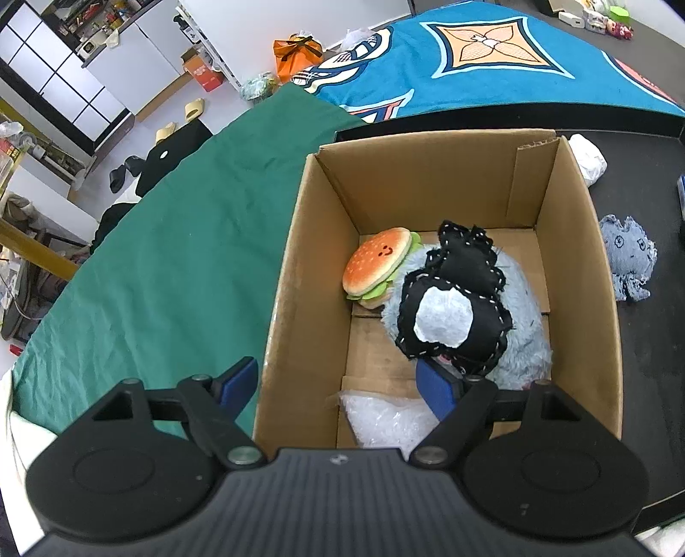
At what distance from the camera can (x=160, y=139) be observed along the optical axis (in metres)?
1.457

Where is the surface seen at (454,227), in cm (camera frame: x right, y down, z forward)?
(5.1, -2.5, 13.1)

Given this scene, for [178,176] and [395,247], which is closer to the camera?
[395,247]

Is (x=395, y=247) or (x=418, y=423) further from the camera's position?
(x=395, y=247)

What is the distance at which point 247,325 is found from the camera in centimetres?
28.2

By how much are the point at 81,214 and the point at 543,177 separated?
197.9 cm

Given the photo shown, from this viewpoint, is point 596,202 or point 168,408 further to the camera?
point 596,202

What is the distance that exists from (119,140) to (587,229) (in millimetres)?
2985

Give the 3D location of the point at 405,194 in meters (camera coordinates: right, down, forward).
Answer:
(0.045, -0.061, 0.204)

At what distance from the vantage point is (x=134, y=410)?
0.070 metres

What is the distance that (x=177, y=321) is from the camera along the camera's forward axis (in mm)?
322

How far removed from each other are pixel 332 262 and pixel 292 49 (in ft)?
3.926

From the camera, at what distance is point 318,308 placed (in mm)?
184

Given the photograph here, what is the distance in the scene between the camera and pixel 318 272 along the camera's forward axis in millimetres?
186

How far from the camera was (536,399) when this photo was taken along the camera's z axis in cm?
7.4

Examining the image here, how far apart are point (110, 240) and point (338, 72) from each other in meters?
0.462

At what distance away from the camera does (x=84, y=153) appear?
84.37 inches
